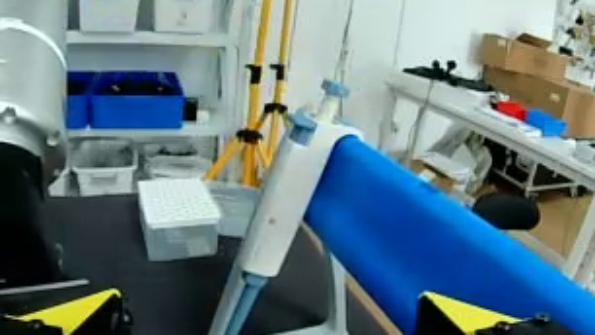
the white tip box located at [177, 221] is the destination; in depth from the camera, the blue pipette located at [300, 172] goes farther
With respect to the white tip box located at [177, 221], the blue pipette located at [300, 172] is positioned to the right in the frame.
